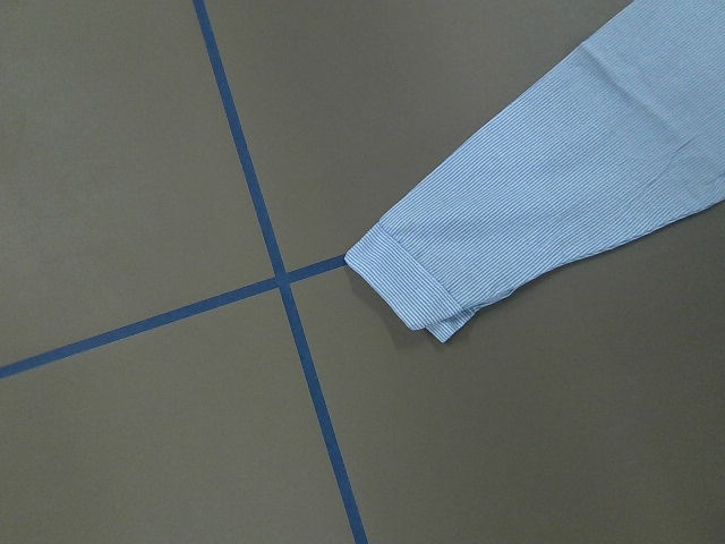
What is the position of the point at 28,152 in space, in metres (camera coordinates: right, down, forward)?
(-0.312, -0.114, 0.489)

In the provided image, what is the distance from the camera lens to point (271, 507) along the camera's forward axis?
1.430 ft

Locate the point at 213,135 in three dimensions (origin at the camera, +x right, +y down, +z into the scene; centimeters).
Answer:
(-13.6, -12.7, 48.0)

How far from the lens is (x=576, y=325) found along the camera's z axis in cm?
44.0

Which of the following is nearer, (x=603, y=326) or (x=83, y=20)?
(x=603, y=326)

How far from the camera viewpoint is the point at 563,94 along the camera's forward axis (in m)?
0.464

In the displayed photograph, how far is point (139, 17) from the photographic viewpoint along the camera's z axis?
0.500m

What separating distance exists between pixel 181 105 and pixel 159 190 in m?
0.082

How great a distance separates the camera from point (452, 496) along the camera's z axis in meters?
0.428

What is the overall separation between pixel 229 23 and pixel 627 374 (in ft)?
1.544

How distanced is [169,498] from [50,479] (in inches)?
4.19

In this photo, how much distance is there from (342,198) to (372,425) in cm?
19.6

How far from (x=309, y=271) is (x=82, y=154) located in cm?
24.0

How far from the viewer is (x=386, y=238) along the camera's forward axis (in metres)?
0.454

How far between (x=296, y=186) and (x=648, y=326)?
322 millimetres

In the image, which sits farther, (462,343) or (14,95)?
(14,95)

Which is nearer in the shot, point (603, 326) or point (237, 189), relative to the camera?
point (603, 326)

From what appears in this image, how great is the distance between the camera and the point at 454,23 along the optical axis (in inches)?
18.86

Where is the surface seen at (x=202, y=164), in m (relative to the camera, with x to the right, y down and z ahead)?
(-0.146, -0.100, 0.477)

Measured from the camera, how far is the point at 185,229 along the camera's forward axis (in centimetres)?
47.0

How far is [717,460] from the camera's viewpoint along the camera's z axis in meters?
0.419
